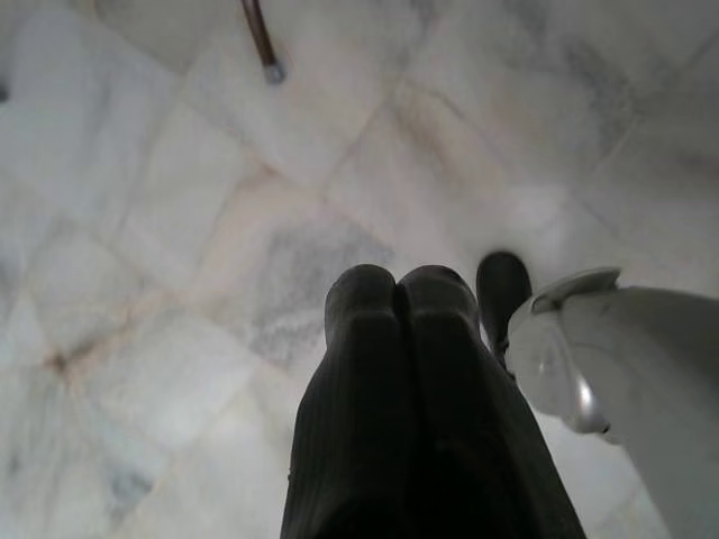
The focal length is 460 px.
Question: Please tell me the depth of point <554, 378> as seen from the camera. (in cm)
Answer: About 29 centimetres

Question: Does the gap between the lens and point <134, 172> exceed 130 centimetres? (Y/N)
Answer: N

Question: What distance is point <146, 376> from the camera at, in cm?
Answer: About 72 centimetres

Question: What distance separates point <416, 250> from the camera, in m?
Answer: About 0.63 metres

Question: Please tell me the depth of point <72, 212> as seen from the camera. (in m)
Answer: About 0.71 metres

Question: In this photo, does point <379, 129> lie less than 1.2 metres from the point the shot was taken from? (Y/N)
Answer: Y

